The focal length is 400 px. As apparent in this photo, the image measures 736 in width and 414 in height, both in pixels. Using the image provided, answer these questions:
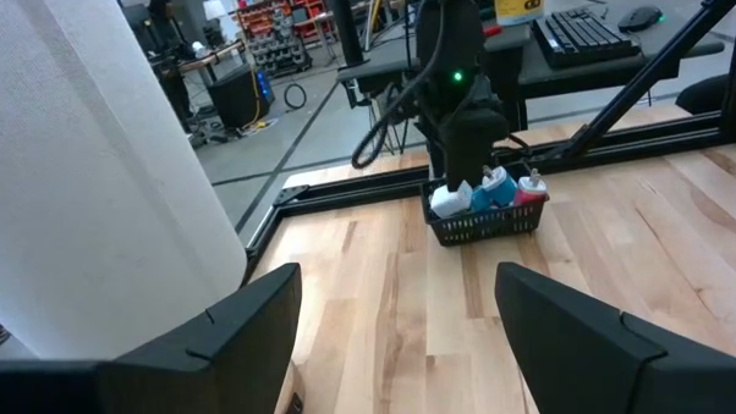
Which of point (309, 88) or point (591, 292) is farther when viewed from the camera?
point (309, 88)

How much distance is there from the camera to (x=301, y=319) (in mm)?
498

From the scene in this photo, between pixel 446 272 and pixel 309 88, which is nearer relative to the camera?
pixel 446 272

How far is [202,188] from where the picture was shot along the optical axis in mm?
282

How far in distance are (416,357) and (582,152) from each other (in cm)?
41.3

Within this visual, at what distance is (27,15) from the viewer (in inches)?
6.71

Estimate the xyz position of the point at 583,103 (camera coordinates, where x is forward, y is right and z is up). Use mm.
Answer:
(2449, 1338, 645)

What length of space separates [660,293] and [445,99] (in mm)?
291

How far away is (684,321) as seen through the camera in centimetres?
35.9

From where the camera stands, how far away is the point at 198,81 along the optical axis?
516.2cm

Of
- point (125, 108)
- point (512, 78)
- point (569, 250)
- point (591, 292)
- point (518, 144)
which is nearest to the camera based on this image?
point (125, 108)

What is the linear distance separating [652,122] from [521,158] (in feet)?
0.72

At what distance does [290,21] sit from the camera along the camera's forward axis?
5292 millimetres

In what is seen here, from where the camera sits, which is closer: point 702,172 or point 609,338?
point 609,338

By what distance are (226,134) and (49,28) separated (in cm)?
474.6

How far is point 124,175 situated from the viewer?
21.2 centimetres

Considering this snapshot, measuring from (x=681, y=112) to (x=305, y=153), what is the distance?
314.7cm

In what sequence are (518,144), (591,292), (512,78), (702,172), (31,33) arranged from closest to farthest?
(31,33)
(591,292)
(702,172)
(518,144)
(512,78)

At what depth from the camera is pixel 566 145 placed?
605 mm

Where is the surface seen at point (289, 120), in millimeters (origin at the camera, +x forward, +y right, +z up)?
(4573, -914, 1004)

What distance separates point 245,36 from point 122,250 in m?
5.56

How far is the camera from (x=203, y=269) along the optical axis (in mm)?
266

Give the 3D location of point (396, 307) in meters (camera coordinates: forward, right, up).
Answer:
(0.471, 0.034, -0.119)
